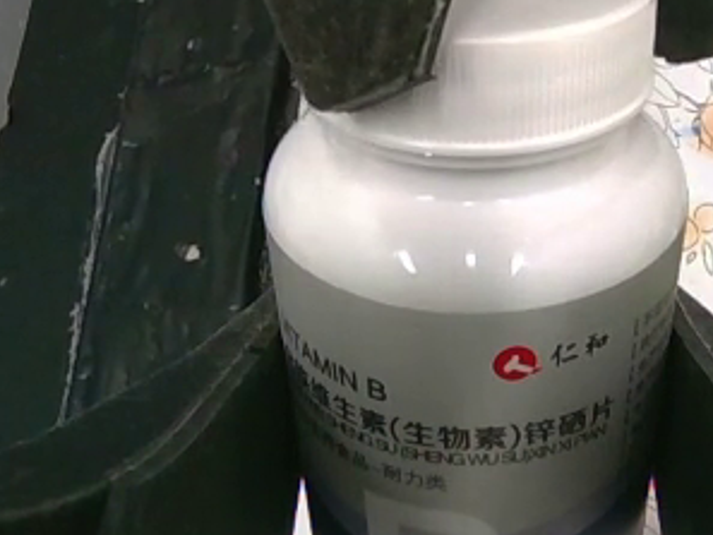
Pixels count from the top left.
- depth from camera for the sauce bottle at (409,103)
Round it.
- No sauce bottle visible
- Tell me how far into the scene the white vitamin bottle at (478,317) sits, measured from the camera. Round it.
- About 4 inches
